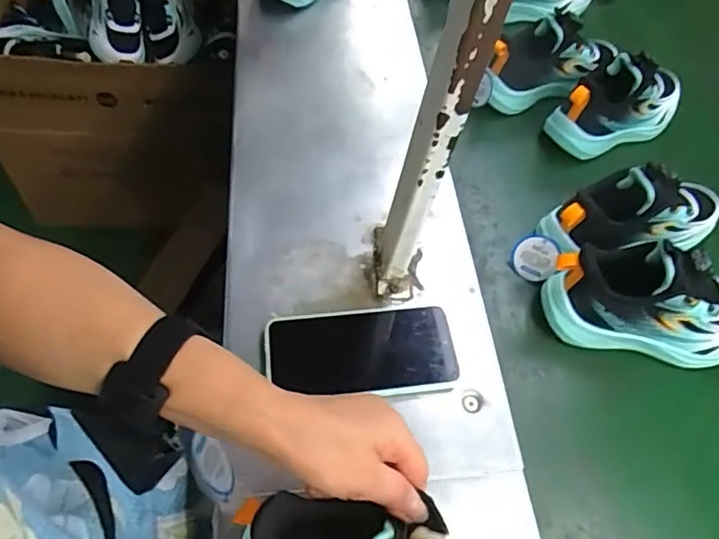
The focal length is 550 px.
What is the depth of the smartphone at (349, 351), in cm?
47.1
